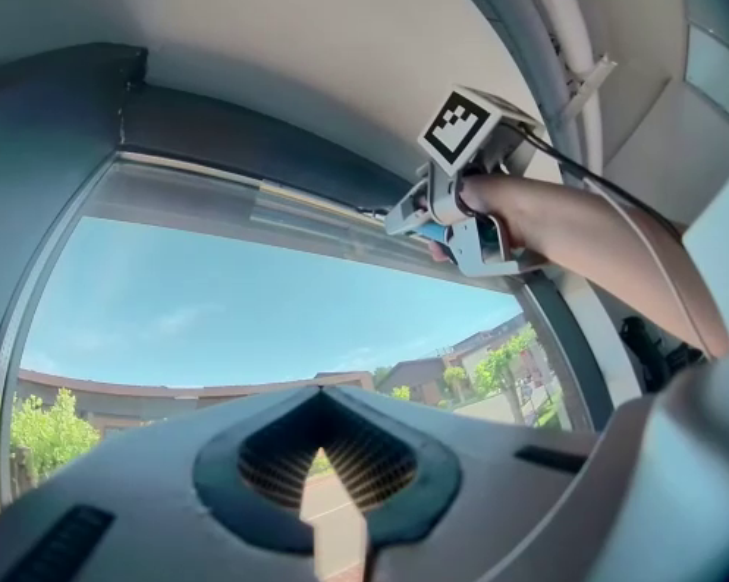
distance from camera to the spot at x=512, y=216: 17 cm
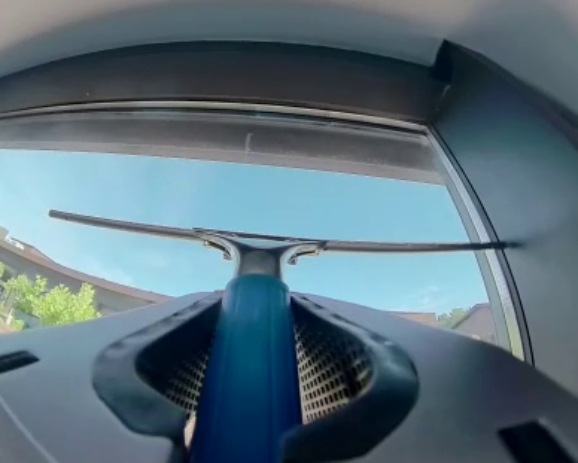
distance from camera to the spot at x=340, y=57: 24 cm
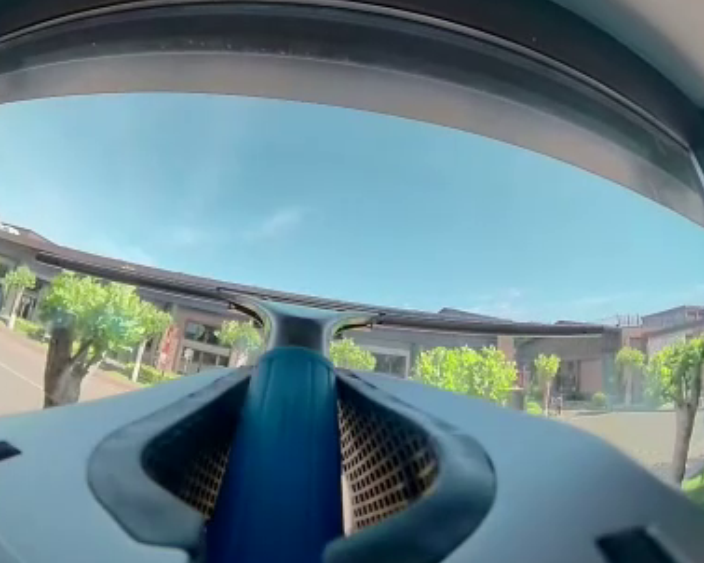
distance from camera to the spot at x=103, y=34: 25 cm
